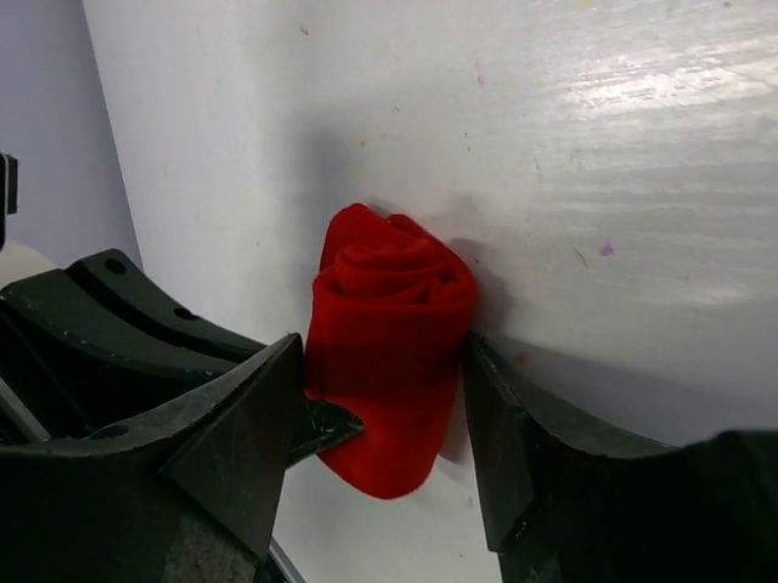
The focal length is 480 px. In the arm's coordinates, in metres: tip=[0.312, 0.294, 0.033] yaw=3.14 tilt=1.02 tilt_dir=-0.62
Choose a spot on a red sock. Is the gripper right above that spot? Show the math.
Red sock: pixel (393, 292)
Spot straight below the gripper: (438, 329)
Error right in the image ≈ 0.010 m (as if seen from straight overhead; perspective puts the point's pixel left of the landing spot)
Error up in the image ≈ 0.022 m
Image right, in the arm's axes = (cos(yaw), sin(yaw)) = (cos(3.14), sin(3.14)) = (-1.000, 0.002)
Image up, in the arm's axes = (-sin(yaw), cos(yaw)) = (-0.002, -1.000)
Move = error right * image right + error up * image up = 0.010 * (-1.000, 0.002) + 0.022 * (-0.002, -1.000) = (-0.010, -0.022) m
Goal = tip + move = (0.312, 0.294) + (-0.010, -0.022) = (0.302, 0.272) m
Distance to move = sqrt((-0.010)^2 + (-0.022)^2) = 0.024 m
Lined up (within 0.02 m)? 0.024 >= 0.02, so no
